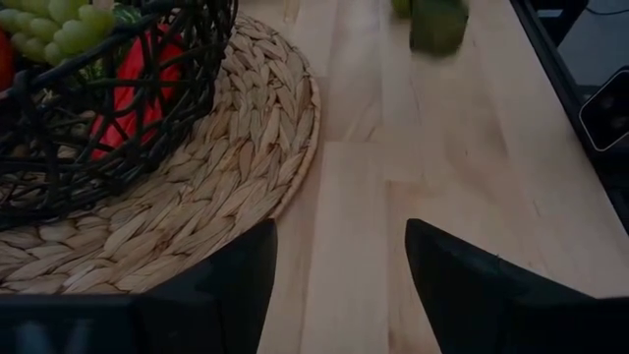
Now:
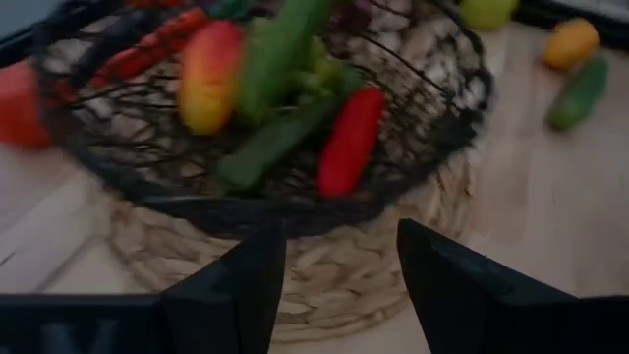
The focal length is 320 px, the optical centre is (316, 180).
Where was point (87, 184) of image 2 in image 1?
out of view
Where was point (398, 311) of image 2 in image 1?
hidden
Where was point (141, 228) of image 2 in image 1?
out of view
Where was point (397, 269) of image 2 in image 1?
[230, 210]
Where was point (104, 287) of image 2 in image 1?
out of view
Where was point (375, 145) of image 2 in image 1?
hidden
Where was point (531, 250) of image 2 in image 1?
[391, 138]
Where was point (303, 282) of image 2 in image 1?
[111, 267]
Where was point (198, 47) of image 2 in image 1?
out of view
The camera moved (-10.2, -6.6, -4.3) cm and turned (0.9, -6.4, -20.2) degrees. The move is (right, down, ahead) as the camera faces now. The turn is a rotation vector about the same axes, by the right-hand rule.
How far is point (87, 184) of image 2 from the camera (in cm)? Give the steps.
Same point in image 1: out of view, so can't triangulate
Estimated depth ~ 27.5 cm
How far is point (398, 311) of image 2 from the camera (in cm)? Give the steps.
Same point in image 1: hidden, so can't triangulate
Estimated depth ~ 24.3 cm
